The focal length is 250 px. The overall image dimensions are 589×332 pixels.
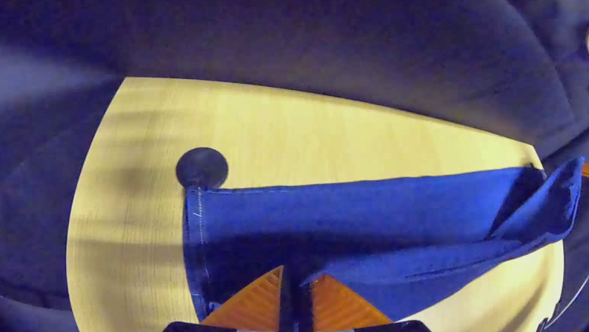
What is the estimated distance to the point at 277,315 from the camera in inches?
3.49

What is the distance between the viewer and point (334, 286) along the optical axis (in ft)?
0.39

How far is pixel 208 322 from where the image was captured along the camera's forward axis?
0.255 feet

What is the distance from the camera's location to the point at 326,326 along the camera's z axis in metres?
0.08

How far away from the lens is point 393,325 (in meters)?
0.07

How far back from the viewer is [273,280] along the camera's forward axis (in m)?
0.13

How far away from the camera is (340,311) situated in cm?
9.0

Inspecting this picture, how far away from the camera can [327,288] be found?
0.12 metres
